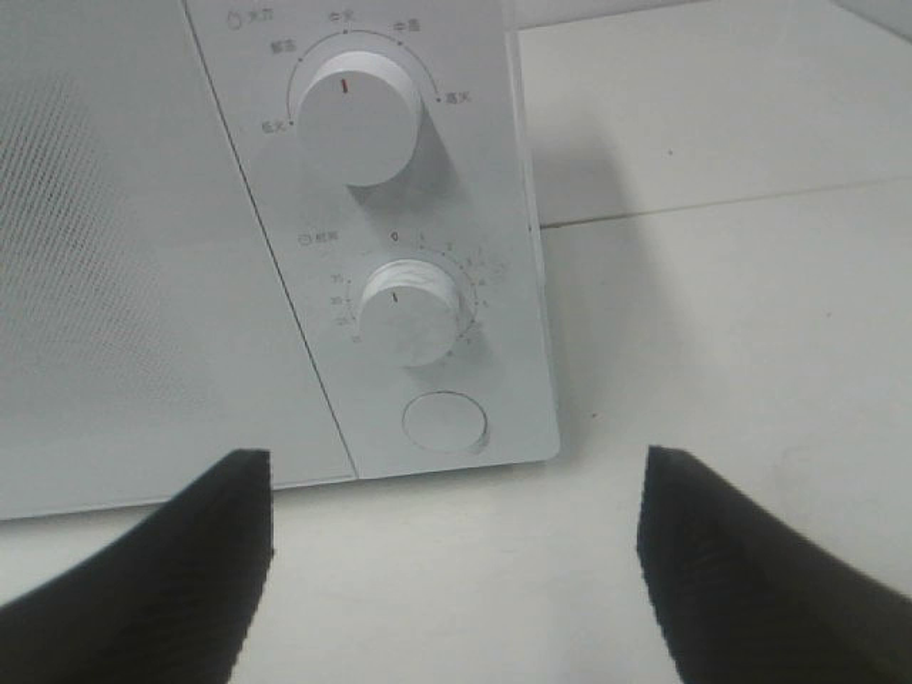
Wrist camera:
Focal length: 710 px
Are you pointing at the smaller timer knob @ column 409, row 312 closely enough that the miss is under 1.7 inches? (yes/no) yes
